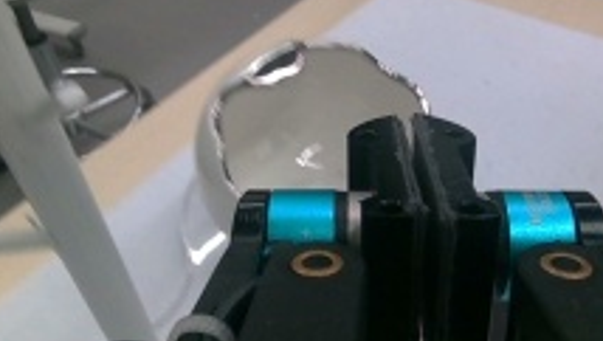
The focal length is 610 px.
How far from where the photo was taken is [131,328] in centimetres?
27.8

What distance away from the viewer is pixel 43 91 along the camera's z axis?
20.0 centimetres

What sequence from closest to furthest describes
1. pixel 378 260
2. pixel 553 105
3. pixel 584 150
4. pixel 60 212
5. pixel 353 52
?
pixel 378 260
pixel 60 212
pixel 353 52
pixel 584 150
pixel 553 105

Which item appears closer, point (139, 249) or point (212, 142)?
point (212, 142)

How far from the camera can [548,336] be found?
6.4 centimetres

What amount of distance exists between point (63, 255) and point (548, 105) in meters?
0.38

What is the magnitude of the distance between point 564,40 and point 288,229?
0.52 m

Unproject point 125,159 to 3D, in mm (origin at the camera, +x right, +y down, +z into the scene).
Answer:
(-133, -9, 479)

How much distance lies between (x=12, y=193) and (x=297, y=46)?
1172 mm

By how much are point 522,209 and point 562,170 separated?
36.8 cm

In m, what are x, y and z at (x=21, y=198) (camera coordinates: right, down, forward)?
(-0.581, 0.058, 1.326)

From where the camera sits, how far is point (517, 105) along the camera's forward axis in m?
0.47

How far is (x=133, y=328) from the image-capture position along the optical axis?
278 millimetres

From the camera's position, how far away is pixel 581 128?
1.480ft

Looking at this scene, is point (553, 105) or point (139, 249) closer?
point (139, 249)

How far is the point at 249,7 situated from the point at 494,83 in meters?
1.42

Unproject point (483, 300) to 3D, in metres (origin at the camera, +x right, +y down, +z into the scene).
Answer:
(0.025, 0.018, 0.084)

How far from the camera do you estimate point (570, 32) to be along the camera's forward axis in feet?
1.78

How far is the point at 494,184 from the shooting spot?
416 mm

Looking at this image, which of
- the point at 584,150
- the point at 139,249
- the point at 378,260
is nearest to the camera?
the point at 378,260

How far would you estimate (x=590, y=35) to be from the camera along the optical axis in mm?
567

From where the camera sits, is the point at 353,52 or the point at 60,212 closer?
the point at 60,212

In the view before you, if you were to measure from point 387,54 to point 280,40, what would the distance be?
0.11 m
